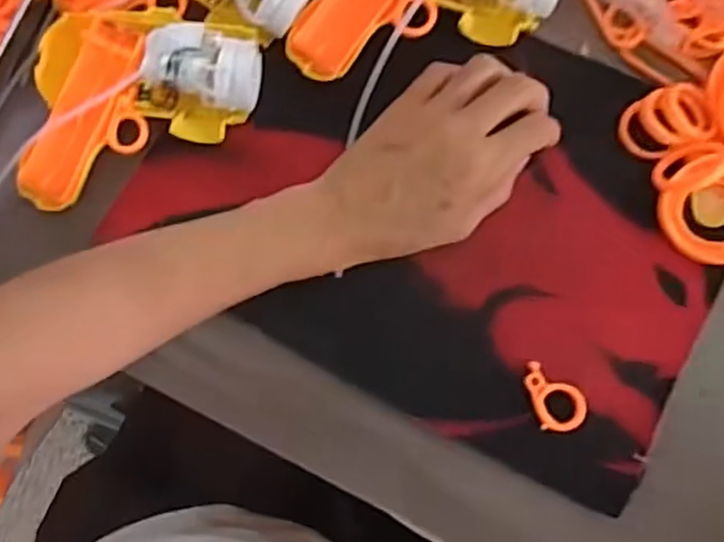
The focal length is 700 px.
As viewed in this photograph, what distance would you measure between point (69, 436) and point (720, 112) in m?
0.987

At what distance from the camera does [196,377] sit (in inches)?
14.59

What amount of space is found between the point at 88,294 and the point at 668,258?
0.312 metres

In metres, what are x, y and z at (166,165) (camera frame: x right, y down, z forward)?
(-0.119, -0.065, 0.406)

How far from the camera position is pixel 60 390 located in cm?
30.2

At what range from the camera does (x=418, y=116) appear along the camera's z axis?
38.1 cm

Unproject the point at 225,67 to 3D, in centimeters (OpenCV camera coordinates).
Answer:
(-7.6, -11.3, 37.5)

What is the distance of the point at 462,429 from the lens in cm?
39.5

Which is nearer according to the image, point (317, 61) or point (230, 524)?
point (317, 61)

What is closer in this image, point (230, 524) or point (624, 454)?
point (624, 454)

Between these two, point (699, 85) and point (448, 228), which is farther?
point (699, 85)

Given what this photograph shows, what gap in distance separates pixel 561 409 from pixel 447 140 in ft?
0.511

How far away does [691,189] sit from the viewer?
412mm

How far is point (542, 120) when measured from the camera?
0.402 m

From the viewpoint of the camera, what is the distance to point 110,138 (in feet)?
1.278

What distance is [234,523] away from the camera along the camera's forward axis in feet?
1.512

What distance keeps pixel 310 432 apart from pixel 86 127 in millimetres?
219

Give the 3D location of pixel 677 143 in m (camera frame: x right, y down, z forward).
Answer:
(0.165, -0.071, 0.424)

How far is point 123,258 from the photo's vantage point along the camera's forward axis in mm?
323

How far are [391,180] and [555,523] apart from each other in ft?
0.649

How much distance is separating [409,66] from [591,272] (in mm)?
154
